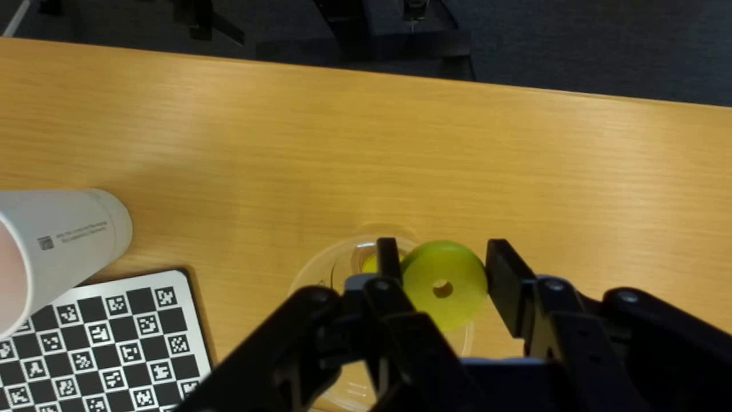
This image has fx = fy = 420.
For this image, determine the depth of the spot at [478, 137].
292 millimetres

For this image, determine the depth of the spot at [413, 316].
103 millimetres

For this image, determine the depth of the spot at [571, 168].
291 millimetres

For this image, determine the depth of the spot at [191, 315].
326 millimetres

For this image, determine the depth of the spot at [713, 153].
282 millimetres

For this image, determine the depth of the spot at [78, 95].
308 millimetres

